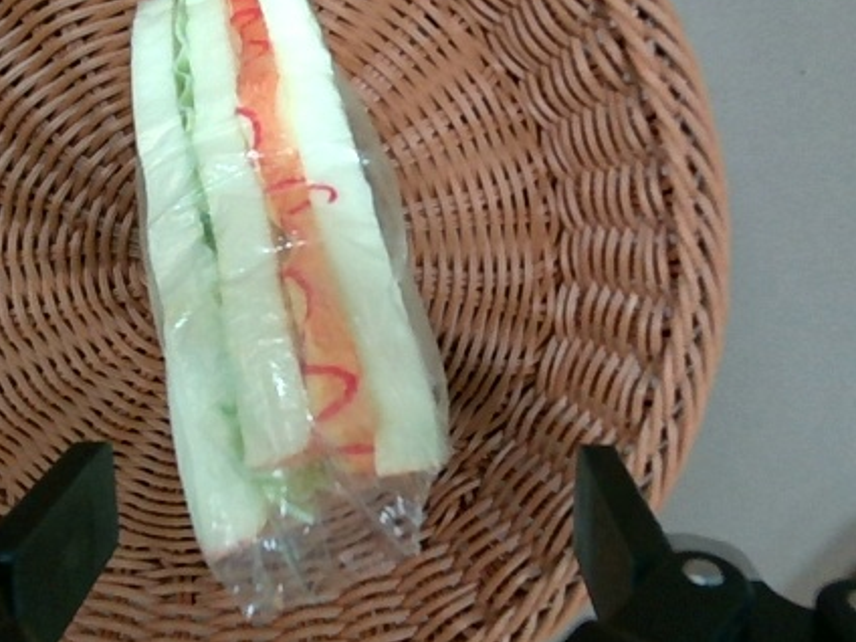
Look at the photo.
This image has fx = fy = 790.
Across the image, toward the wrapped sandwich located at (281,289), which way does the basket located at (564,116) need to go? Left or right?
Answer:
Left
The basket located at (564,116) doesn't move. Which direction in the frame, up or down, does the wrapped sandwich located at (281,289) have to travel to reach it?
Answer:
Up
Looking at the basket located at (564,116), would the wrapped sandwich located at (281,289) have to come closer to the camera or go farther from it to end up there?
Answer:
Farther
